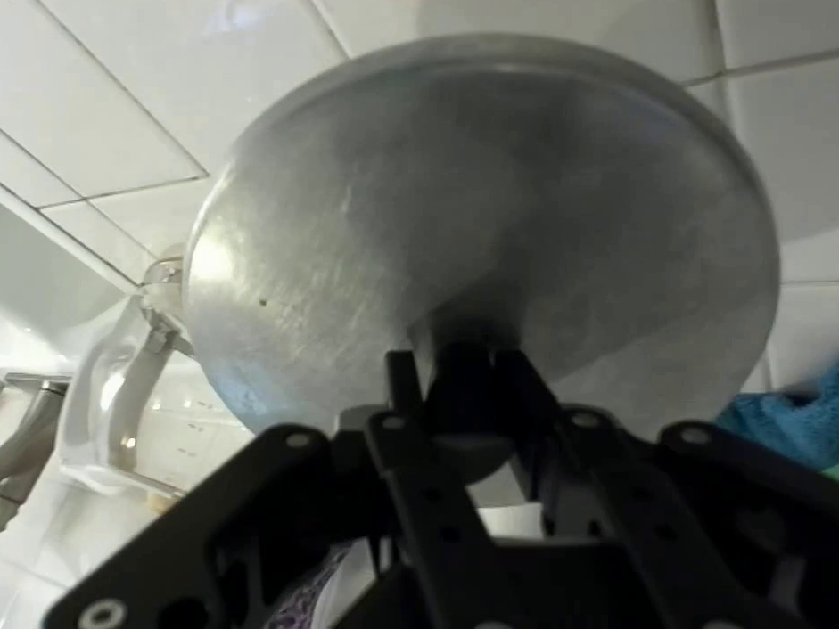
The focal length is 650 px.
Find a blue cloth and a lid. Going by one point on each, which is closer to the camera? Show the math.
Blue cloth: at (827, 406), depth ≈ 29.7 cm
Lid: at (337, 211), depth ≈ 15.4 cm
Comparison: 15.4 < 29.7
Closer: lid
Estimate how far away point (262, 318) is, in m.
0.181
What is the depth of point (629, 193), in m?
0.137
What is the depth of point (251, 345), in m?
0.189
